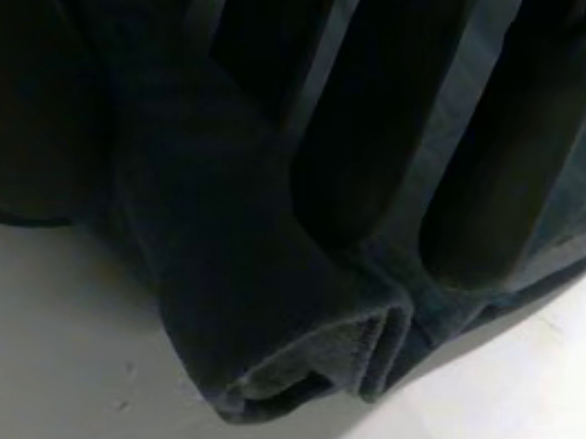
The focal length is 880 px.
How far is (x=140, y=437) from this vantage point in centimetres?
14.5

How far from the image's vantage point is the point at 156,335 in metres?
0.159

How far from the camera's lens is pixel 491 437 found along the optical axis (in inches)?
7.92

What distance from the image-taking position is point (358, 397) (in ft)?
0.598

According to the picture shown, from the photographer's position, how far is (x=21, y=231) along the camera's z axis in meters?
0.155

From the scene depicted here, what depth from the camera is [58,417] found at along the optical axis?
13.8cm

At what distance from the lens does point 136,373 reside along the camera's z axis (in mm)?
152

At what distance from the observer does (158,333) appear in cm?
16.0

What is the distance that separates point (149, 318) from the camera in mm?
161
